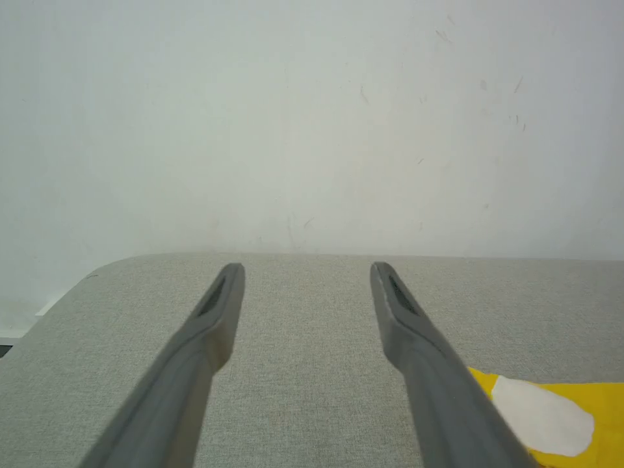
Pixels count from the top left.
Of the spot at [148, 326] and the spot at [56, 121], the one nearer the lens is the spot at [148, 326].
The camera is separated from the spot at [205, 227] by 0.64 m.
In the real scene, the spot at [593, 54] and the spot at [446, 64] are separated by 0.25 m, point to point.
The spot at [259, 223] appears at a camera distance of 0.63 m.
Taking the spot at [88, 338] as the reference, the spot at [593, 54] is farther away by 0.17 m.
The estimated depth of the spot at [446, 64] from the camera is 0.50 m.
